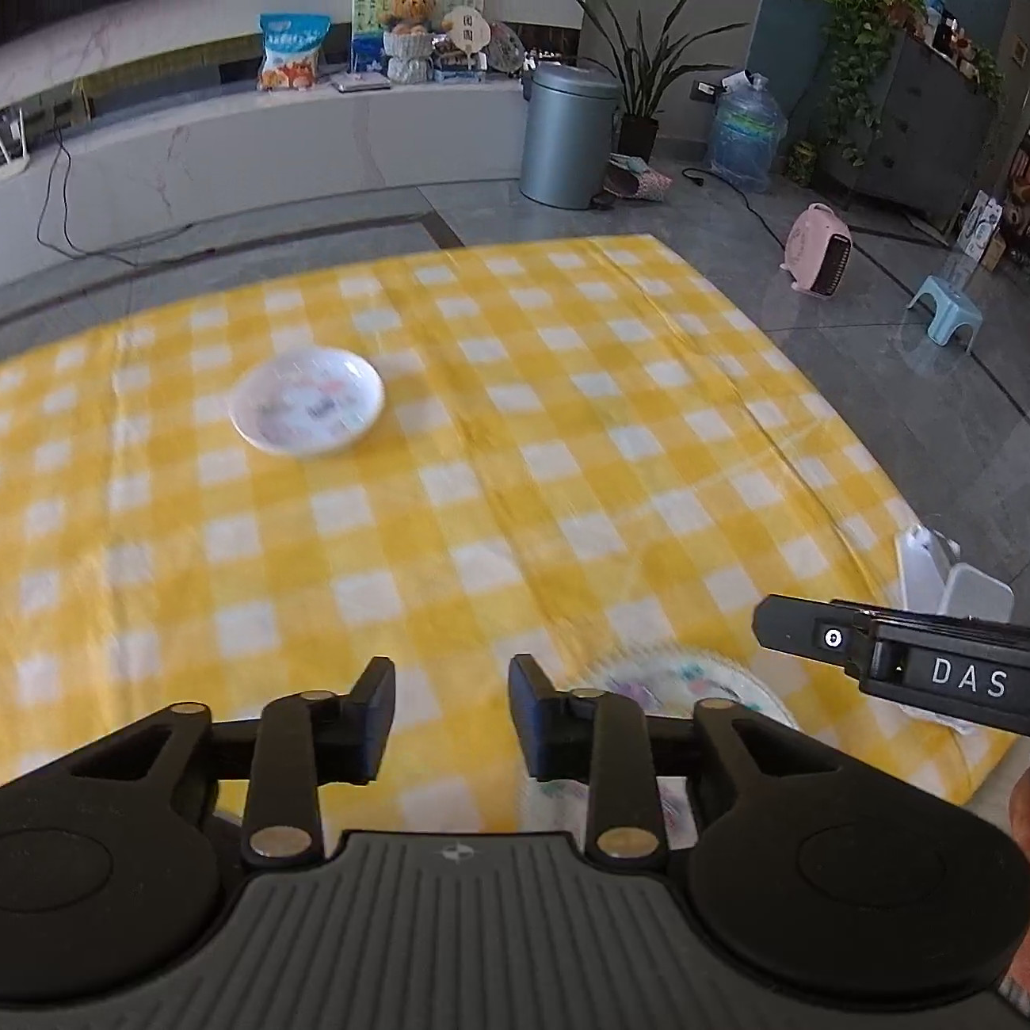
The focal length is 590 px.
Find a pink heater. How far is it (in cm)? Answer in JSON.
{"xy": [818, 249], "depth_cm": 120.4}
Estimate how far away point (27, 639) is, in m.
0.262
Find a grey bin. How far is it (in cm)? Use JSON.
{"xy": [567, 135], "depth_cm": 127.4}
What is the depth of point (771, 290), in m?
1.309
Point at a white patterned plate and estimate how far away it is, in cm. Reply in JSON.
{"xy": [307, 413], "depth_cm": 36.2}
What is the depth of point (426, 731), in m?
0.256
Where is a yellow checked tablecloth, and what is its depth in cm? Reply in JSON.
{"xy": [532, 492], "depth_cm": 33.9}
